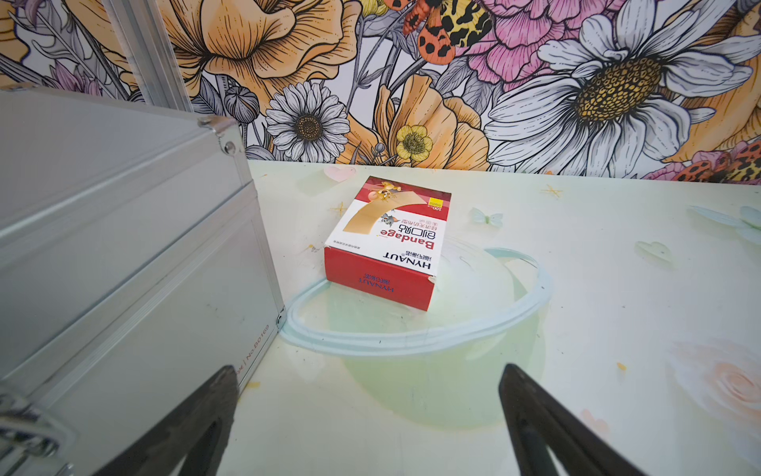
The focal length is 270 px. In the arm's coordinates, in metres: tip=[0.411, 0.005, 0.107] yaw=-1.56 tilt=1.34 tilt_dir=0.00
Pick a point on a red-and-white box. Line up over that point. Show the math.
Red-and-white box: pixel (384, 242)
Spot straight below the gripper: (365, 460)
Gap right in the image ≈ 0.014 m
Gap up in the image ≈ 0.141 m
Image right, in the arm's axes = (cos(yaw), sin(yaw)) = (cos(-1.56), sin(-1.56)) = (0.011, -1.000)
Image up, in the arm's axes = (-sin(yaw), cos(yaw)) = (1.000, 0.011)
Move = gap right × image right + gap up × image up = 0.014 × (0.011, -1.000) + 0.141 × (1.000, 0.011) = (0.141, -0.012) m
New position = tip + move = (0.411, 0.005) + (0.141, -0.012) = (0.552, -0.007) m
Length of the move = √(0.141² + (-0.012)²) = 0.142 m
Lined up before the move (within 0.02 m)? 0.142 ≥ 0.02, so no
